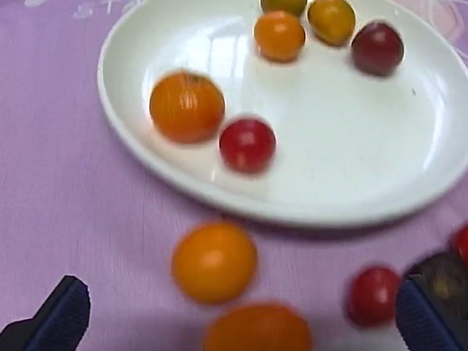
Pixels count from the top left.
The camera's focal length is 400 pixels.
teleop here, will the small orange at (187, 103) fit between the pads at 6 cm open?
Yes

Estimate depth: the white plate at (364, 148). Give it in centimeters.
24.3 cm

